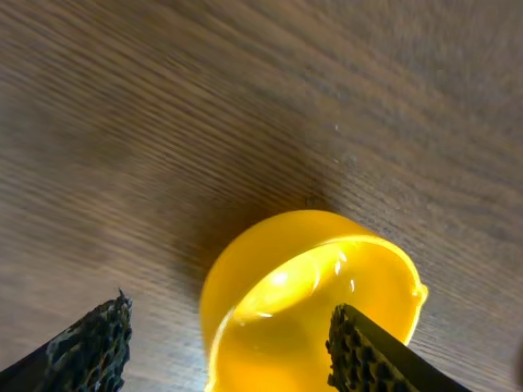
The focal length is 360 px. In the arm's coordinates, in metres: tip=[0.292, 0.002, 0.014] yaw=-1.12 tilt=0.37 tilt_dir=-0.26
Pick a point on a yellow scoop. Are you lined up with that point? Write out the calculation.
Yellow scoop: at (275, 294)
Going straight down, the gripper lands at: (213, 282)
Gap right in the picture ≈ 0.020 m
Gap up in the picture ≈ -0.005 m
Picture right, in the arm's axes = (cos(yaw), sin(yaw)) = (cos(-1.12), sin(-1.12)) = (0.436, -0.900)
Picture up, in the arm's axes = (-sin(yaw), cos(yaw)) = (0.900, 0.436)
Move = gap right × picture right + gap up × picture up = 0.020 × (0.436, -0.900) + (-0.005) × (0.900, 0.436) = (0.004, -0.020) m
Target = tip + move = (0.292, 0.002) + (0.004, -0.020) = (0.296, -0.018) m
Length of the move = √(0.004² + (-0.020)²) = 0.02040 m
Lined up (within 0.02 m)? 0.02040 ≥ 0.02, so no
